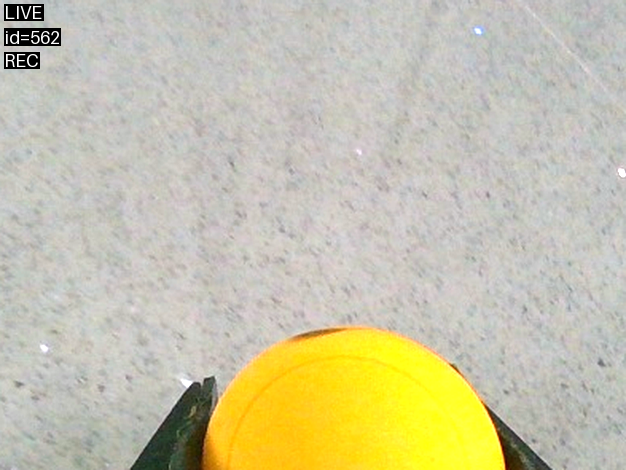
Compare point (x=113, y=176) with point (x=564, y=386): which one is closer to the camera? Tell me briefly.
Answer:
Point (x=564, y=386) is nearer the lens.
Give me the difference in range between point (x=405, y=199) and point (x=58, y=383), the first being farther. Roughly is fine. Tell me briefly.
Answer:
3 inches.
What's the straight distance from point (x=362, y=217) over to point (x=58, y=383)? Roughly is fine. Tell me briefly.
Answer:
About 6 inches, straight-line.
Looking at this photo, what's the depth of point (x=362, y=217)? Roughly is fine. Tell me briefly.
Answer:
It's 12 inches away.
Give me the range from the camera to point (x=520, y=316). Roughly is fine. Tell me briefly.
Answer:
I'd say 11 inches.
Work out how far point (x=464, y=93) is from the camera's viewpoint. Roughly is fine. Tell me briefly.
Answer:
It's about 14 inches away.
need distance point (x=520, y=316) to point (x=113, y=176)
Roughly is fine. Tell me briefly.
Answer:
roughly 8 inches
